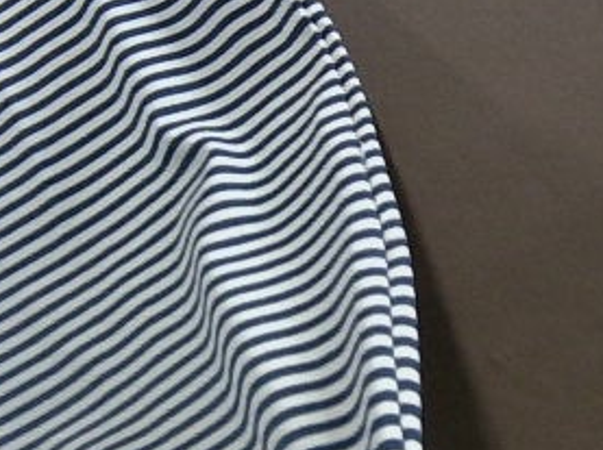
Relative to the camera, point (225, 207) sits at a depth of 29 centimeters.
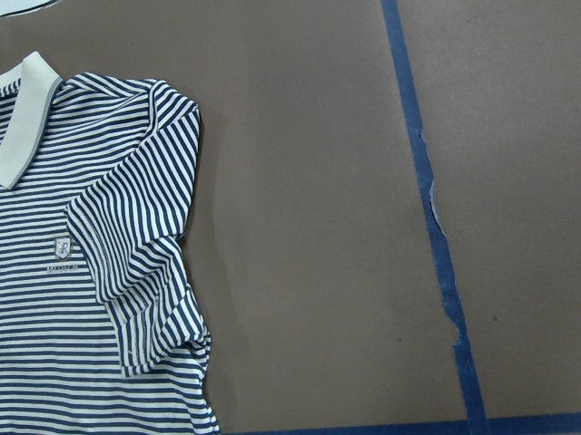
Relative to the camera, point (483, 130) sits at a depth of 26 centimeters.
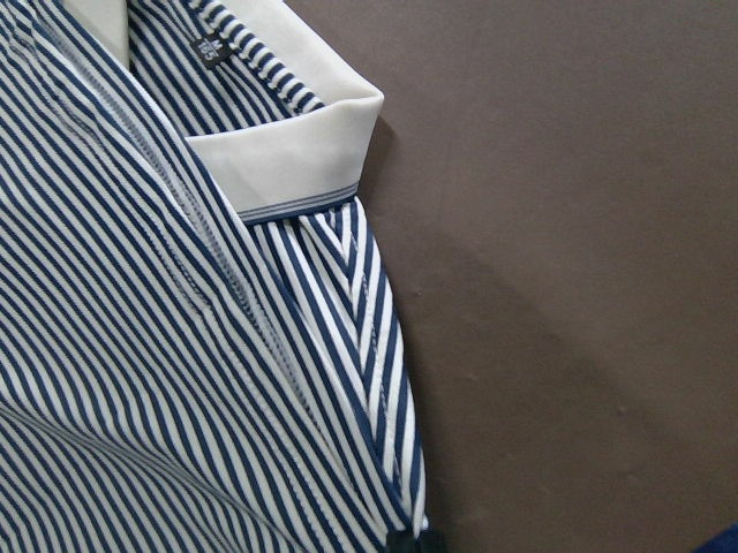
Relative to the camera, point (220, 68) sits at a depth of 23 centimeters.
